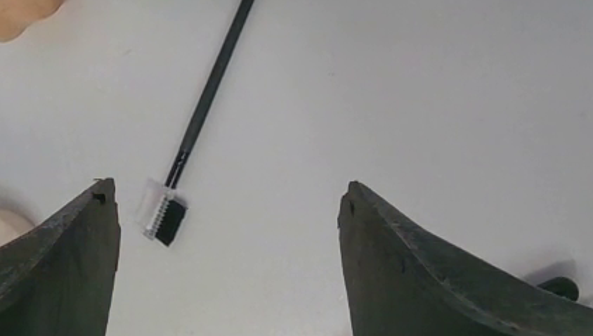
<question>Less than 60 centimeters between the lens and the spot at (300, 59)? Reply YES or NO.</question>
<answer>YES</answer>
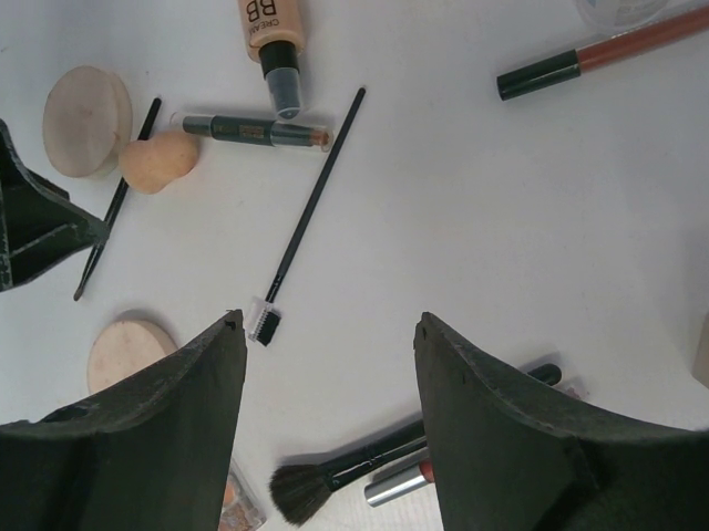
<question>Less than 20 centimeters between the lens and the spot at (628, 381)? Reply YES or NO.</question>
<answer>NO</answer>
